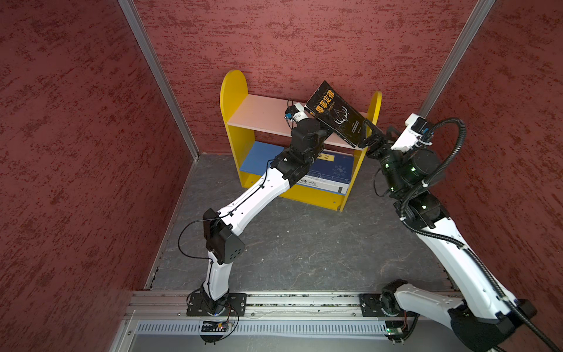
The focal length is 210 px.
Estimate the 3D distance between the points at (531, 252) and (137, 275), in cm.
126.4
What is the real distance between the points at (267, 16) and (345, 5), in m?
0.271
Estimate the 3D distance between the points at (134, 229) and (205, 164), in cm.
51.5
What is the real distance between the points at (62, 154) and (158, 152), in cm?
40.9
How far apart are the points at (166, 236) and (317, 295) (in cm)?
70.6
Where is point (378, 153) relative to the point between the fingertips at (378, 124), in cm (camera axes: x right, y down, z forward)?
-2.4, 8.7, -5.2
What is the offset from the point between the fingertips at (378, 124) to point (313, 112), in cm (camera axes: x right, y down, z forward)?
-17.5, -5.5, 7.2
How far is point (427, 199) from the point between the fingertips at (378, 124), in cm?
24.0
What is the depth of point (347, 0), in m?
0.721
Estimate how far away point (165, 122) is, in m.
0.981
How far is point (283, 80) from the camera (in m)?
0.931
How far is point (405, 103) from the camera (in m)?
1.040
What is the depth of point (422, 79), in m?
0.949
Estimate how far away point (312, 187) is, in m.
0.922
